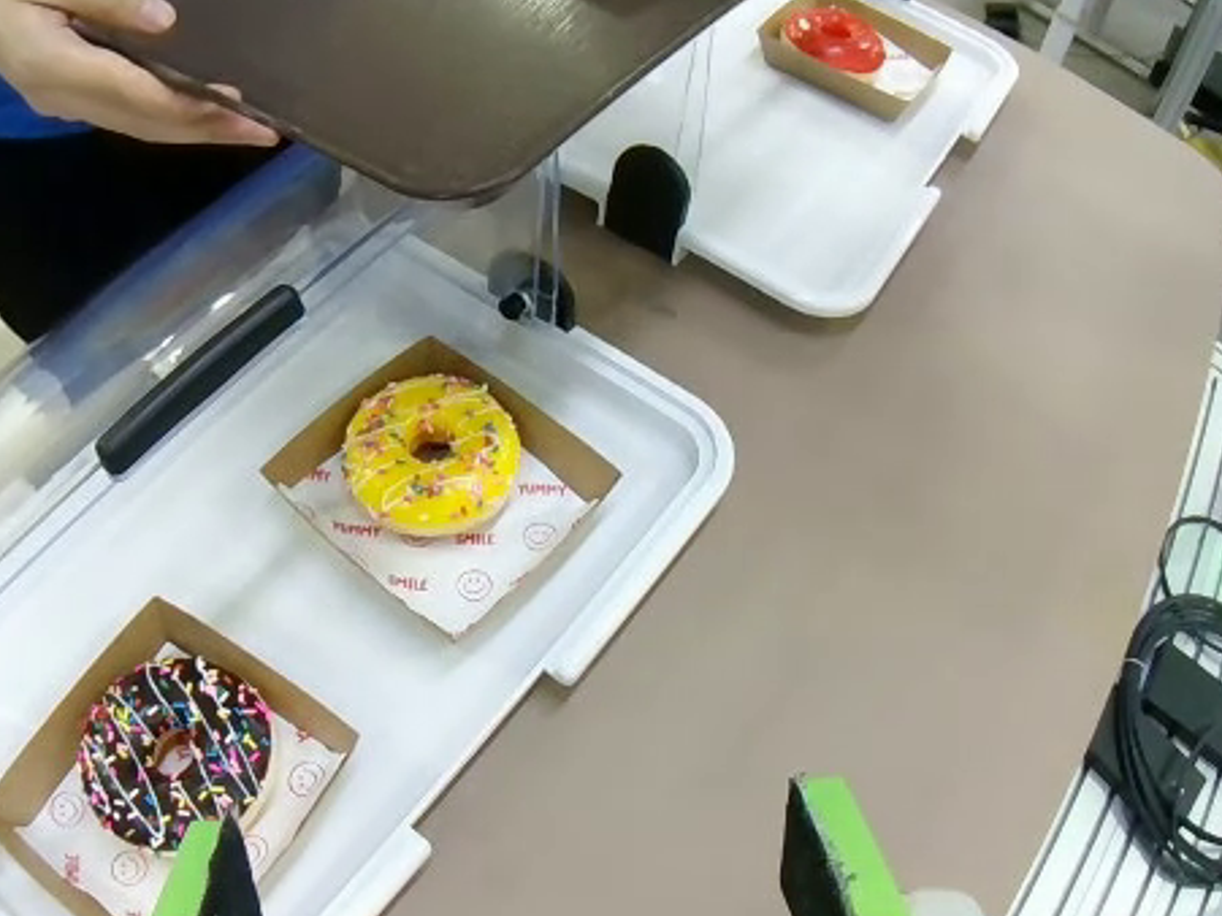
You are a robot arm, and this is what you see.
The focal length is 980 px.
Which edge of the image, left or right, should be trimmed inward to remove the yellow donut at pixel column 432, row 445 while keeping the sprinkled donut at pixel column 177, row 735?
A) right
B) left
A
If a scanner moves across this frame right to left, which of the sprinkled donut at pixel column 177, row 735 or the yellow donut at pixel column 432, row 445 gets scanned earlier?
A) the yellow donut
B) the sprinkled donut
A
